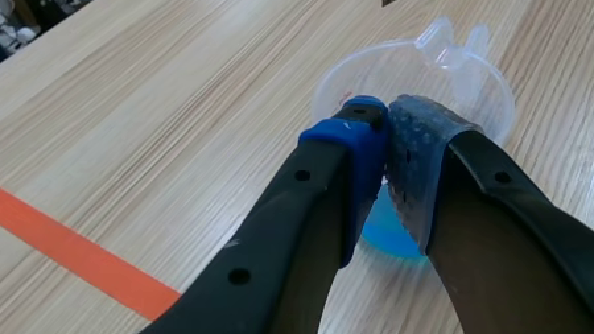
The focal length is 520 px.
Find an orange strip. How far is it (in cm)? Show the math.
Location: (108, 272)
Endpoints: (40, 251), (57, 222)
Span in pixels = sqrt((57 - 40)^2 + (251 - 222)^2) = 34 px
True span ≈ 2.0 cm
Distance from the camera = focal length * true span / span in pixels = 520 * 2.0 / 34 = 30.6 cm
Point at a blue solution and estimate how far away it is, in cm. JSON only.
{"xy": [387, 236], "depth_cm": 26.3}
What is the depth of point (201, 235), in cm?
30.6
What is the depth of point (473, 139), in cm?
9.1
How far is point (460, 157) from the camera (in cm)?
8.6
